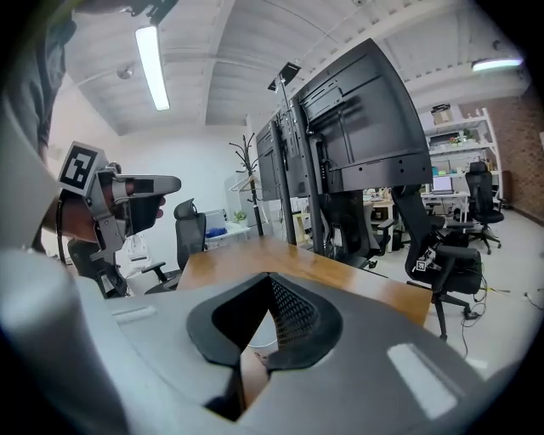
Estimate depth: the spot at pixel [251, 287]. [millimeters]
82 mm
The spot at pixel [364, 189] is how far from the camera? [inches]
15.8 in
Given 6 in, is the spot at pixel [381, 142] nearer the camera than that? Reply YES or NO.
NO
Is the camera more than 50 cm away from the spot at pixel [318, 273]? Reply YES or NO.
NO
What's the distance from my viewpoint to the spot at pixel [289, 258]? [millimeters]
526 mm
